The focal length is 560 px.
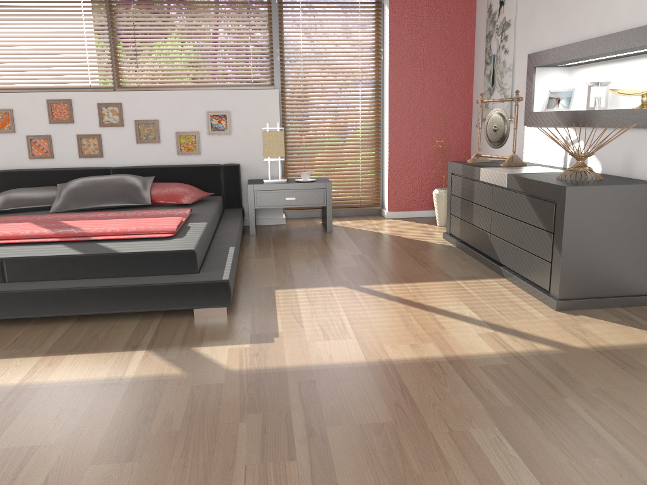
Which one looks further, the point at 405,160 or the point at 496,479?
the point at 405,160

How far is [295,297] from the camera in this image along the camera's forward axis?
302 cm

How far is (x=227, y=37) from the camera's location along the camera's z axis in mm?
5080

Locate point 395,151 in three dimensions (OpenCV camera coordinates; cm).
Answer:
(68, -85, 523)

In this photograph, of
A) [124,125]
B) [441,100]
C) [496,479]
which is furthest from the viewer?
[441,100]

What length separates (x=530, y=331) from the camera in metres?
2.49

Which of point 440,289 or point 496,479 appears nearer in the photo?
point 496,479

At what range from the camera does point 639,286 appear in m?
2.78

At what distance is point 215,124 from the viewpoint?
490cm

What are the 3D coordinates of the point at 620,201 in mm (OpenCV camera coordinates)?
(1419, -194, 2674)

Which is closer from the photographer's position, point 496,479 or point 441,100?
point 496,479

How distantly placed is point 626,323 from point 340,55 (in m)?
3.57

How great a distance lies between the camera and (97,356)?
230cm

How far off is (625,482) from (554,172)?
2168 millimetres

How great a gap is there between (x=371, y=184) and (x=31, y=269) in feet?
11.1

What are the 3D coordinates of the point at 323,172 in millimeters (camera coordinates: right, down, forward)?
(3, -672, 5392)

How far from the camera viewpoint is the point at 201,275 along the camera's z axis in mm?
2787

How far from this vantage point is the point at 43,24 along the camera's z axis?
190 inches

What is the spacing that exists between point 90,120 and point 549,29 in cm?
368

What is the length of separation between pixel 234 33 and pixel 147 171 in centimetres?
150

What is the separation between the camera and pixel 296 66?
203 inches

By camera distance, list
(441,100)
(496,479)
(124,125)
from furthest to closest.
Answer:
(441,100), (124,125), (496,479)

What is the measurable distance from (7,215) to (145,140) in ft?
4.30
